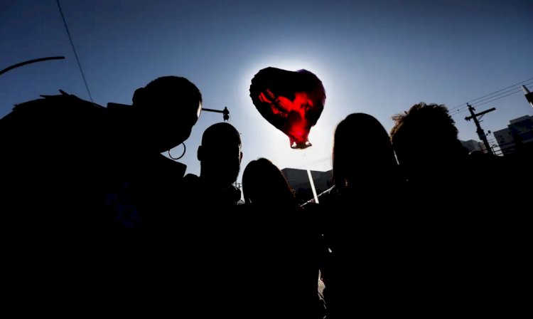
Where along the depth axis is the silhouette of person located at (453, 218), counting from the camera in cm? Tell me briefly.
Close to 86.4 cm.
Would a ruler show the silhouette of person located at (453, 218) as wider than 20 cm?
yes
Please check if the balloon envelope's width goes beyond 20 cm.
yes
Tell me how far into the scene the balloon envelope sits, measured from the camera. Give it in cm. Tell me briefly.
Somewhere near 136.9 cm.
